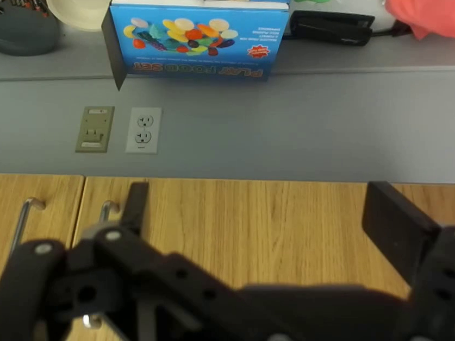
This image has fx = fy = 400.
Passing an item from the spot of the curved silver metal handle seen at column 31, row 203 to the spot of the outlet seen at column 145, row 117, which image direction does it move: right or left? right
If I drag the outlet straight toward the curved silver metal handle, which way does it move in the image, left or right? left
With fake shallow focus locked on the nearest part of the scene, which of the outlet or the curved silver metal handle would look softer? the outlet
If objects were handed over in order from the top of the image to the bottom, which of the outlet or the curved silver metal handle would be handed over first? the outlet
